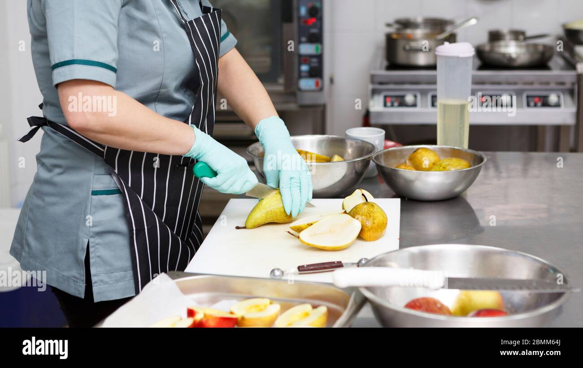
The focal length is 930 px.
Which one's further back, pixel [561, 255] or the white handled utensil?
pixel [561, 255]
Which one's further back, the baking tray or the metal bowl with pears at [328, 171]?
metal bowl with pears
Which one's further back, the kitchen knife at [253, 192] or the metal bowl with apples at [465, 266]?
kitchen knife
Which one's further back, pixel [460, 306] or the light blue latex glove at [284, 165]?
light blue latex glove at [284, 165]
Which one's further back, pixel [183, 288] or pixel [84, 305]?
pixel [84, 305]
Estimate the true distance between pixel [561, 255] and the light blue latex glove at [284, 165]. I need it in cm.
53
